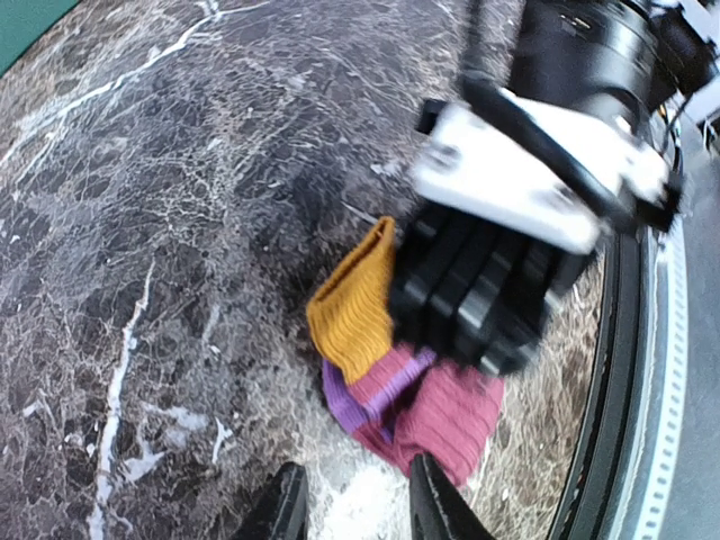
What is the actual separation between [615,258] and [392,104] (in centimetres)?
20.1

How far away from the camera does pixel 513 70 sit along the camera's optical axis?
0.114 metres

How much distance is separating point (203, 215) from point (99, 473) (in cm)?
12.4

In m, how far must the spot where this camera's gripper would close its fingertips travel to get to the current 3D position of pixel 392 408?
0.059

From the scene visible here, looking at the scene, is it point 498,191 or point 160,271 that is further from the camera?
point 160,271

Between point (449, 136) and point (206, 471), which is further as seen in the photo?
point (206, 471)

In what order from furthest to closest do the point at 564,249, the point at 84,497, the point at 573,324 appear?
the point at 573,324 → the point at 84,497 → the point at 564,249

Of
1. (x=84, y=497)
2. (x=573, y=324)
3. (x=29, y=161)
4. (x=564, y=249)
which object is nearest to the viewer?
(x=564, y=249)

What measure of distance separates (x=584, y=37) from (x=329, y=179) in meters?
0.138

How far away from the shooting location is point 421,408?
13.4cm

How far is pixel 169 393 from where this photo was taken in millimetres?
140

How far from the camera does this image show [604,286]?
0.762 ft

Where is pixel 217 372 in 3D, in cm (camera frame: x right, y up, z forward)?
(-5.5, -4.2, 14.9)

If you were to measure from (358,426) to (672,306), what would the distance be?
28.9 centimetres

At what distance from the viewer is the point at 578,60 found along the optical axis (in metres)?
0.093

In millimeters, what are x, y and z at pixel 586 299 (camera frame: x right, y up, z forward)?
(155, -19, 222)

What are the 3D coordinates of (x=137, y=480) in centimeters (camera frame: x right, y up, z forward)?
(-8.5, -8.4, 12.3)

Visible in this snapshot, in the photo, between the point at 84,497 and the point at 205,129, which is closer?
the point at 84,497

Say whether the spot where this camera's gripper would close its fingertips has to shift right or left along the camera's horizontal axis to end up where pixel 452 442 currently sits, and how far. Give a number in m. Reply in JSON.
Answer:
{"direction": "right", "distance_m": 0.035}

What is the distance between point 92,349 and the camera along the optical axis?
0.445ft

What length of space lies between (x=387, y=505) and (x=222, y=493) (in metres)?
0.071

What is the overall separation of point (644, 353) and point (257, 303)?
26.6 cm

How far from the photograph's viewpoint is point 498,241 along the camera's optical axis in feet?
0.204

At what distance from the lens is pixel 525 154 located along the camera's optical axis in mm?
70

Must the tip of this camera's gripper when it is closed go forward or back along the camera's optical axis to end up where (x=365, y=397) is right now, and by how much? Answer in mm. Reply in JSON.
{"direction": "forward", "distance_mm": 53}

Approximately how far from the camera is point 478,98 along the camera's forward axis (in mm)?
74

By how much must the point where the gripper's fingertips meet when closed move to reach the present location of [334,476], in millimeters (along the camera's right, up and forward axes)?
(-9, -34, 56)
